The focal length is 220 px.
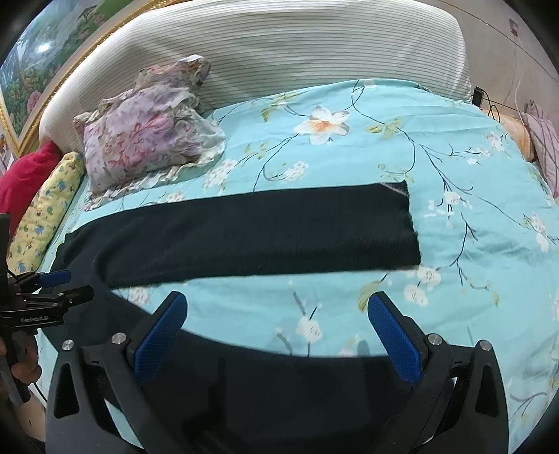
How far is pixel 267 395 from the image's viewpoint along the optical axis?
128 millimetres

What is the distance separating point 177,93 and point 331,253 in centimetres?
41.5

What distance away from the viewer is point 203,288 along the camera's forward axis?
22.0cm

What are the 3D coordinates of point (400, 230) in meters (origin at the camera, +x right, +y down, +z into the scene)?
(0.118, 0.000, 0.182)

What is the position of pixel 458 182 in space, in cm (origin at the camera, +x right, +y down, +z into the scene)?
(24.6, -6.5, 20.8)

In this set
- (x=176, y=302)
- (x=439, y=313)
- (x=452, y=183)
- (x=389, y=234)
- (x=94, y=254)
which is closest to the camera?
(x=176, y=302)

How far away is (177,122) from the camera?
0.35m

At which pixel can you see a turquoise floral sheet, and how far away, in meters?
(349, 115), 0.338 meters

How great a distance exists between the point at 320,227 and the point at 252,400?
172 mm

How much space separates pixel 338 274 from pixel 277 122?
31.9cm

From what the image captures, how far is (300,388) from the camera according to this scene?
12.7 centimetres

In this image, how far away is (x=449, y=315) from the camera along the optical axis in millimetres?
131

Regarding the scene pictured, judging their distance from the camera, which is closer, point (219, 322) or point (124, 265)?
point (219, 322)

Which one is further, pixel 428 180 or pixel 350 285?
pixel 428 180

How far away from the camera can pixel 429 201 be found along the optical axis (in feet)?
0.67

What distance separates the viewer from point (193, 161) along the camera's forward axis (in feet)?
1.26

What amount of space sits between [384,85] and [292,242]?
42.2 cm

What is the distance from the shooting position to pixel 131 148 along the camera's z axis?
14.08 inches

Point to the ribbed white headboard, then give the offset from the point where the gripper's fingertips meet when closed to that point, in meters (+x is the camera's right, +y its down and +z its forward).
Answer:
(280, 45), offset (0.006, -0.432, 0.205)
